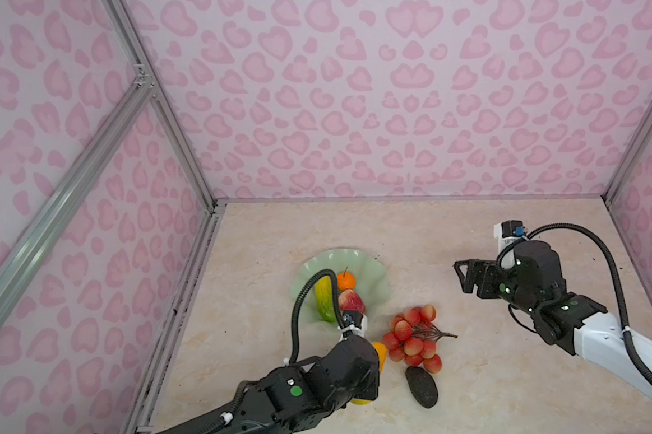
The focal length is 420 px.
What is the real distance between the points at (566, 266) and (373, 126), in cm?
61.6
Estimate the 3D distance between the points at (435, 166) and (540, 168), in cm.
30.2
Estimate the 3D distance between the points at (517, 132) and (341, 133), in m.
0.463
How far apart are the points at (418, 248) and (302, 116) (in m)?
0.455
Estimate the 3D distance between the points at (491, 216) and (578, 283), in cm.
29.5
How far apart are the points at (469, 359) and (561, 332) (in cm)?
34.0
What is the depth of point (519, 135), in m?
1.111
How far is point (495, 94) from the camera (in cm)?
102.1
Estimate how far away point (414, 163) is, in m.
1.178
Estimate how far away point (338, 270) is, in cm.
101.8
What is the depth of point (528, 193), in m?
1.269
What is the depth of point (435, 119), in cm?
107.6
